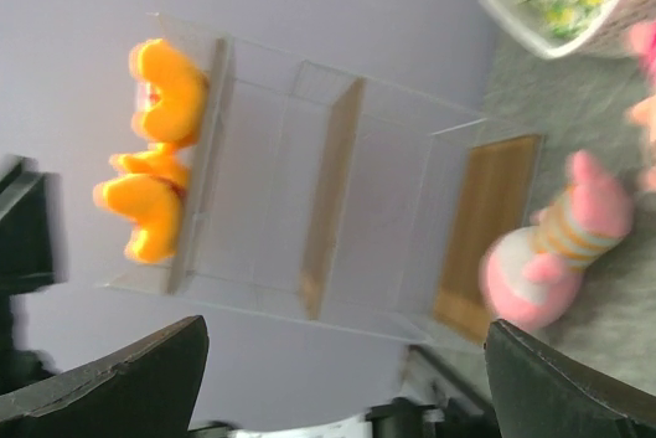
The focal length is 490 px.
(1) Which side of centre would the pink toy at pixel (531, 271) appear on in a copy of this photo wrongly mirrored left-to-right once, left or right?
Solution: Left
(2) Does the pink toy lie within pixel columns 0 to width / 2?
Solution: No
